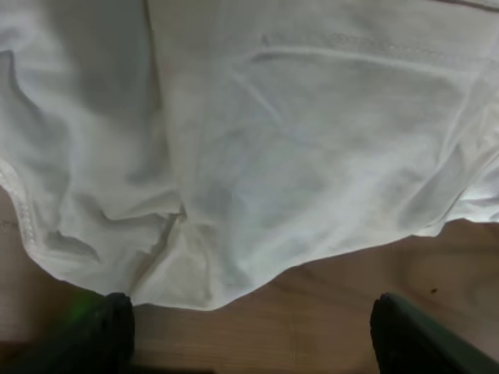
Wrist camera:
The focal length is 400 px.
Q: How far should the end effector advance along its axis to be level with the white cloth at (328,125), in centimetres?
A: 6.6 centimetres.
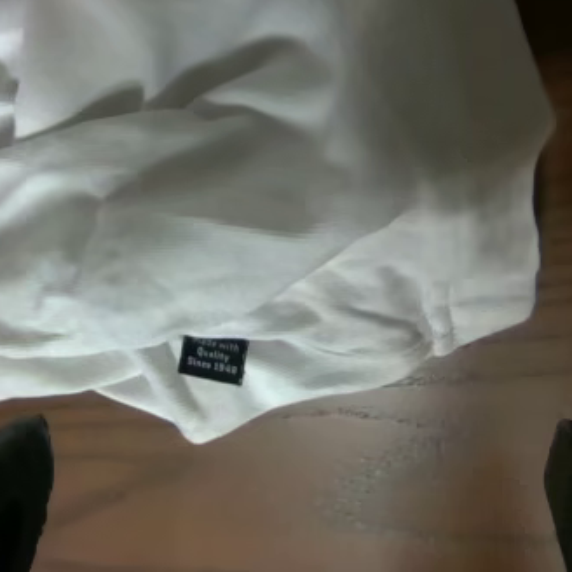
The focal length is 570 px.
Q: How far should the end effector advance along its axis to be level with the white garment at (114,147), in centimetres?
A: 3.6 centimetres.
